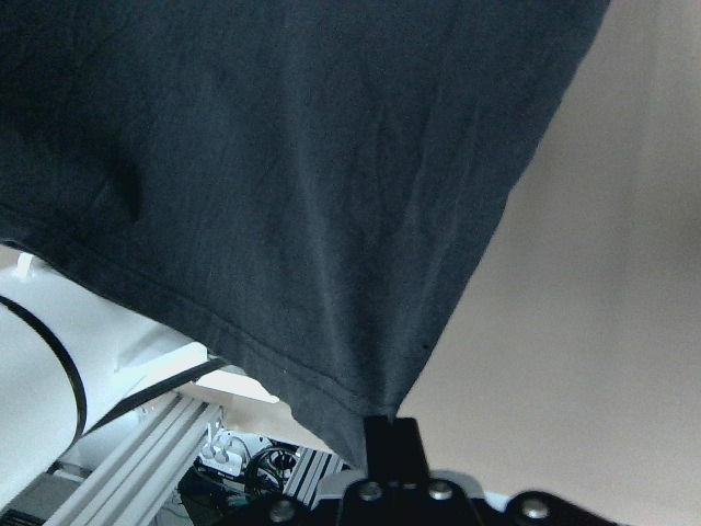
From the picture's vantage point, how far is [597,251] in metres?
0.340

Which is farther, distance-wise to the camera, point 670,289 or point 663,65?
point 670,289

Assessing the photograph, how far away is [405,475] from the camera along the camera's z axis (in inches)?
6.47

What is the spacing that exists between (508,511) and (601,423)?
283 millimetres

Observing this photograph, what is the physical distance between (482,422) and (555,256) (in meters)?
0.149

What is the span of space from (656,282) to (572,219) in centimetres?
6.9

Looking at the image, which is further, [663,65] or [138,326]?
[138,326]

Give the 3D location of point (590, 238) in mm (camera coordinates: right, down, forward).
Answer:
(160, -15, 338)

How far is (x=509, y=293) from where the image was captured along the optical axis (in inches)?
14.48

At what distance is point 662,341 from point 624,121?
6.03 inches

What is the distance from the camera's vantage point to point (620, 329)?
13.91 inches

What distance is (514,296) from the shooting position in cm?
36.8

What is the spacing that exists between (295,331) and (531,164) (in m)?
0.214

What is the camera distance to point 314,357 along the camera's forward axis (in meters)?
0.392

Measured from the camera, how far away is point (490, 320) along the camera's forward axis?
14.92 inches

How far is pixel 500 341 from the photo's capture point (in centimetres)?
38.2

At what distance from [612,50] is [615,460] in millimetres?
294

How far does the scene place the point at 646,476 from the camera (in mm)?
383

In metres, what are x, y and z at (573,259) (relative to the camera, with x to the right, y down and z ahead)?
(0.152, -0.001, 0.347)

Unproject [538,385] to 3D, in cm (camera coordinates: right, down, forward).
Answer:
(14.2, 9.4, 38.5)

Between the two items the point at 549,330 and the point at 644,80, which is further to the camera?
the point at 549,330
